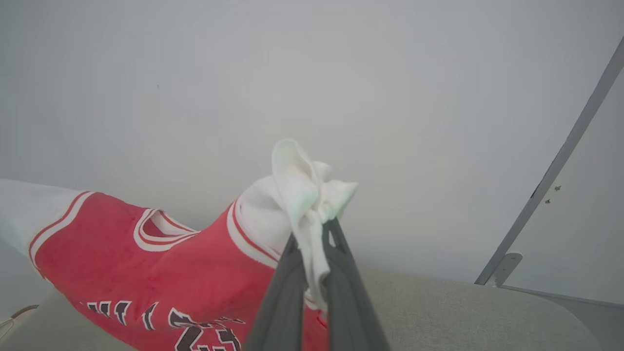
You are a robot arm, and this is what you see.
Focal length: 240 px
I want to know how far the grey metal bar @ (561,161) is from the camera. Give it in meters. 0.415
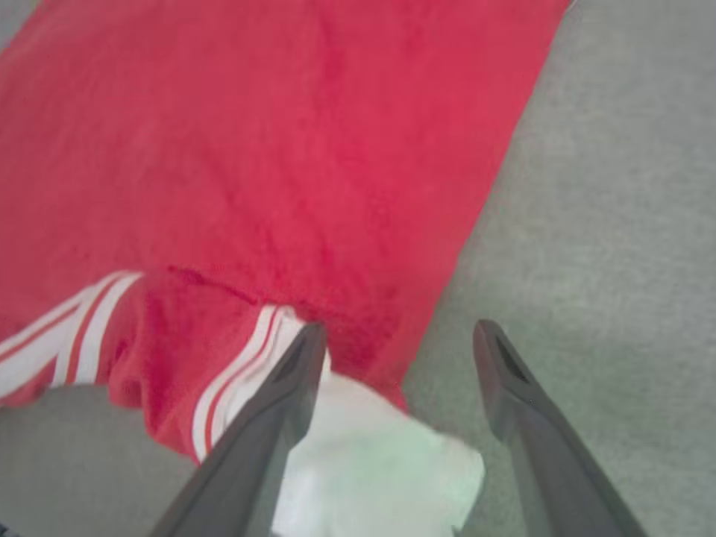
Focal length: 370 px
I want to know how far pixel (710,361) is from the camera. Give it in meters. 0.131
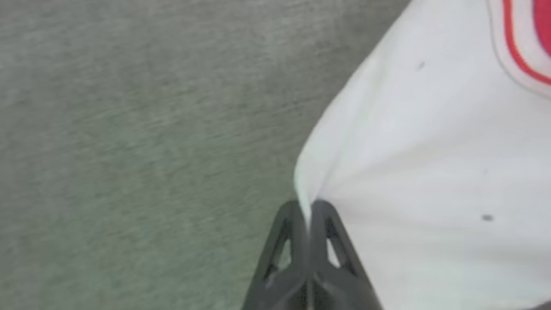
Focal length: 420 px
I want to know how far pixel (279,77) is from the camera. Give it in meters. 0.132
